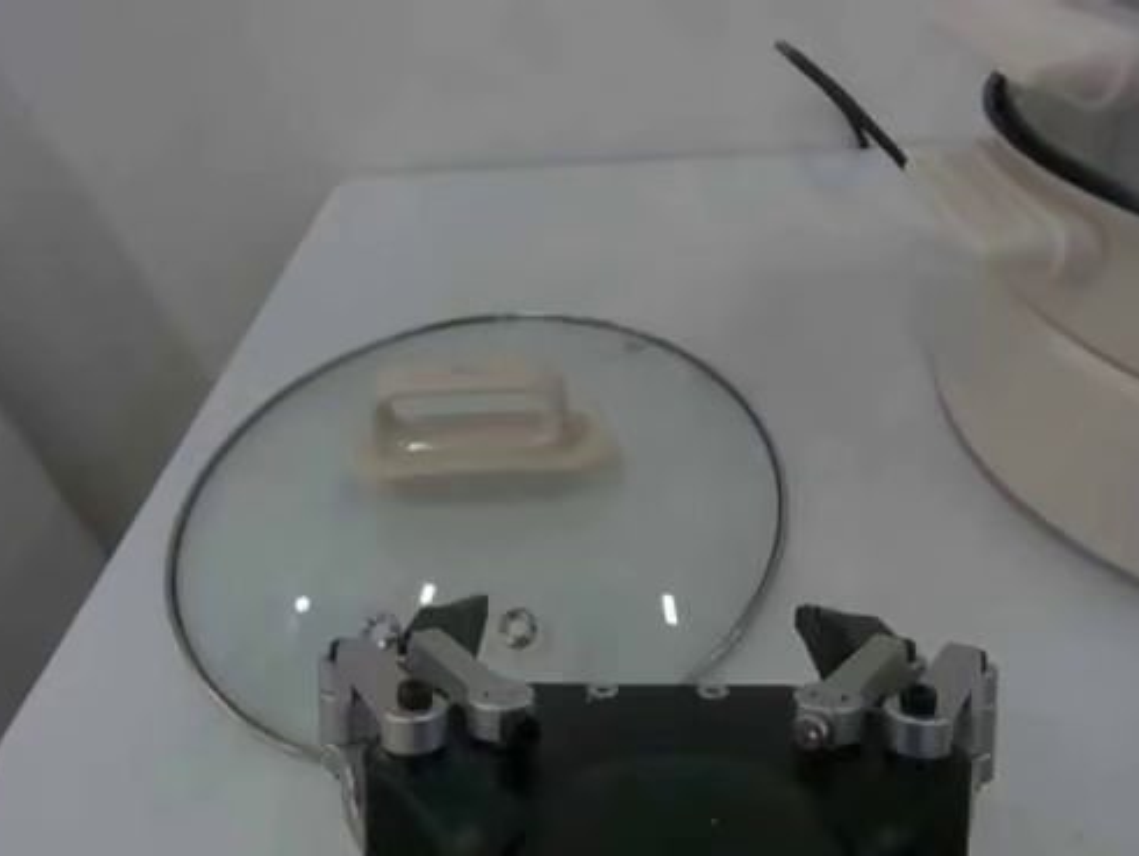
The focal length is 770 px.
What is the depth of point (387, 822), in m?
0.134
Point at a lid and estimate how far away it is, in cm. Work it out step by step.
Location: (519, 459)
Edge pixels: (169, 578), (776, 460)
Apparent size = √((776 − 169)² + (578 − 460)²) = 618 px
Actual size ≈ 27.0 cm
Distance = focal length × actual size / apparent size = 770 × 27.0 / 618 = 33.6 cm
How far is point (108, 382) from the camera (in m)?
0.745
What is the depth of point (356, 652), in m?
0.170
